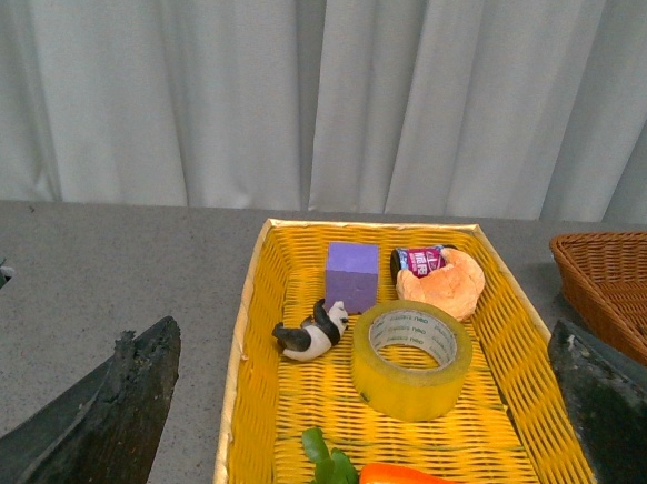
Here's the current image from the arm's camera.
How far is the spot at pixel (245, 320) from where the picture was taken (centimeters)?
40.2 cm

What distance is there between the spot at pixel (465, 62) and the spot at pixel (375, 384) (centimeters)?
44.4 cm

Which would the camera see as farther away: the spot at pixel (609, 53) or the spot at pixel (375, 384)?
the spot at pixel (609, 53)

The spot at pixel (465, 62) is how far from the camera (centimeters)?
59.5 cm

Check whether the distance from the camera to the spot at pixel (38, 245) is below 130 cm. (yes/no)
yes

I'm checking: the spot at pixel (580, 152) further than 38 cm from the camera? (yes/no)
yes

